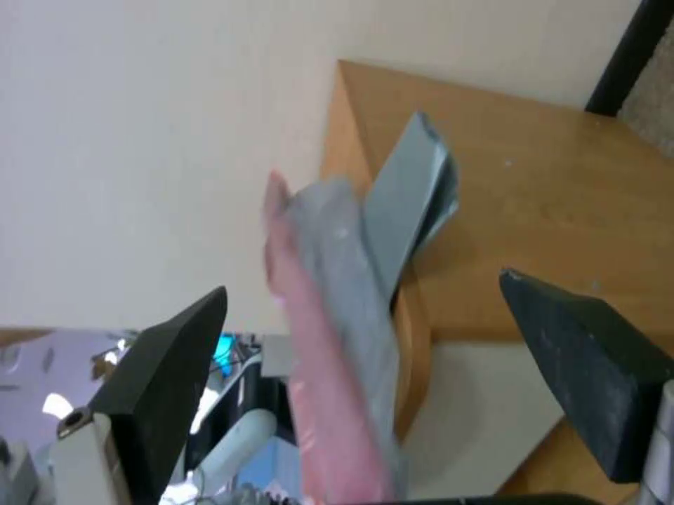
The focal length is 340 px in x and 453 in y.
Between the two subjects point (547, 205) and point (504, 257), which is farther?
point (547, 205)

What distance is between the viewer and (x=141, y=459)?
7.4 cm

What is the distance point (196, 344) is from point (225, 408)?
1.53 metres

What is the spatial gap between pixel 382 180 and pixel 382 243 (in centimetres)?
3.5

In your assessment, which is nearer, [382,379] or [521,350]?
[382,379]

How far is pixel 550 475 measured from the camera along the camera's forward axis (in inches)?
21.03

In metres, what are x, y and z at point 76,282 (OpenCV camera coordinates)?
(-0.427, 0.035, 0.551)

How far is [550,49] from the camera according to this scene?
0.49 meters

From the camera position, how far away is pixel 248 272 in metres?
0.60

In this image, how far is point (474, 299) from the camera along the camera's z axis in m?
0.22

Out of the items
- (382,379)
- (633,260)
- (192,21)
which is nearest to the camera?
(382,379)

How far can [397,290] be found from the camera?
0.703 feet

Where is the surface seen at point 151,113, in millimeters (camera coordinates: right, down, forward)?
(-241, -135, 436)

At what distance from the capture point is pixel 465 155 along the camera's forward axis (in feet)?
1.14

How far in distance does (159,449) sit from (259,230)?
485mm

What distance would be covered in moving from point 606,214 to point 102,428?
414 mm

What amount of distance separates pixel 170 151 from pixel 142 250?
0.15m

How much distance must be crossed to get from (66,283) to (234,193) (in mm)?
306

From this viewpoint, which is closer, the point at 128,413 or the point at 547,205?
the point at 128,413

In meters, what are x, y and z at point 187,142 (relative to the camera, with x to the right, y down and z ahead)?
(-0.206, -0.114, 0.462)

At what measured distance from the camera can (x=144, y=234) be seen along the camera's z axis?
52.6cm

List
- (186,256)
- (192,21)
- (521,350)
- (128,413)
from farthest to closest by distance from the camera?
(186,256) > (192,21) > (521,350) > (128,413)

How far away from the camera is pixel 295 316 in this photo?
0.20 metres
